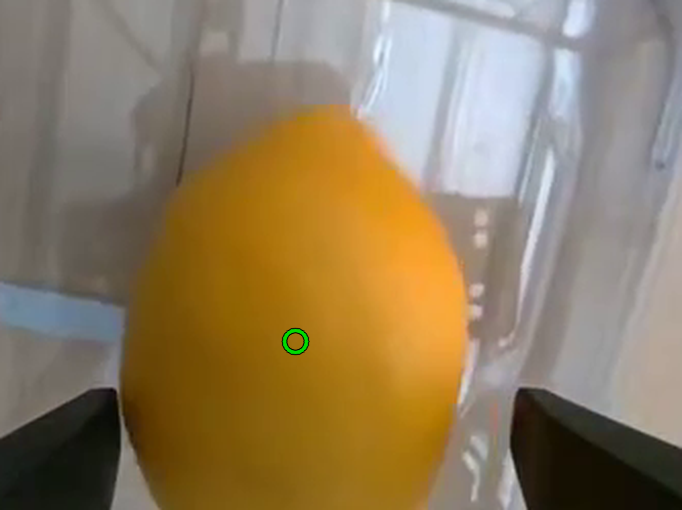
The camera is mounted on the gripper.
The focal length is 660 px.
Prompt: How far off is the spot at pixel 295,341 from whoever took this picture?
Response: approximately 97 mm

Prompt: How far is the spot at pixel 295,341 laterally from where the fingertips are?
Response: left 5 mm

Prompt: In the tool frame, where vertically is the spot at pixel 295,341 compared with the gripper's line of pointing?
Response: up 17 mm

